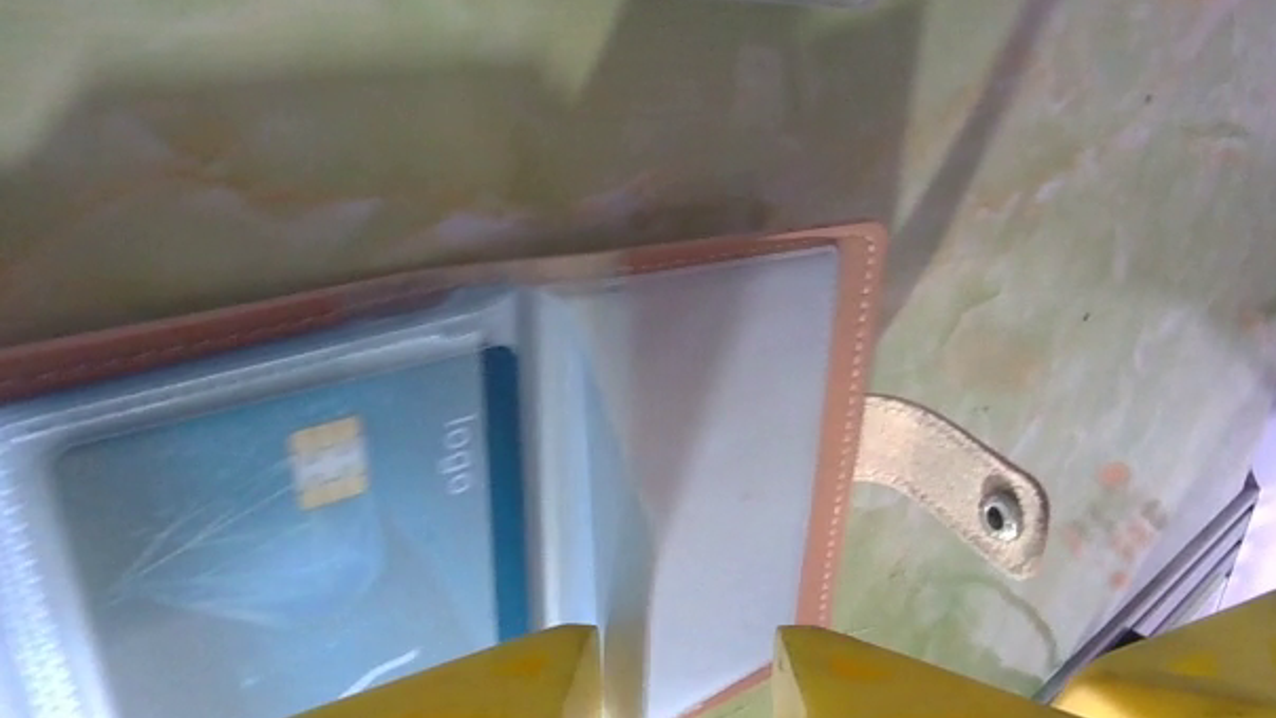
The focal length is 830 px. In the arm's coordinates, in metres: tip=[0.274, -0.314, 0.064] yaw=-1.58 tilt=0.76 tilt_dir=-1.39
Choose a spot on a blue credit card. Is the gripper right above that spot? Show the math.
Blue credit card: pixel (275, 501)
Going straight down, the gripper lands at: (513, 488)
Error right in the image ≈ -0.031 m
Error up in the image ≈ 0.011 m
Image right, in the arm's axes = (cos(yaw), sin(yaw)) = (cos(-1.58), sin(-1.58)) = (-0.009, -1.000)
Image up, in the arm's axes = (-sin(yaw), cos(yaw)) = (1.000, -0.009)
Move = error right × image right + error up × image up = -0.031 × (-0.009, -1.000) + 0.011 × (1.000, -0.009) = (0.011, 0.031) m
Goal = tip + move = (0.274, -0.314) + (0.011, 0.031) = (0.285, -0.283) m
Length of the move = √(0.011² + 0.031²) = 0.033 m
Lined up (within 0.02 m)? 0.033 ≥ 0.02, so no
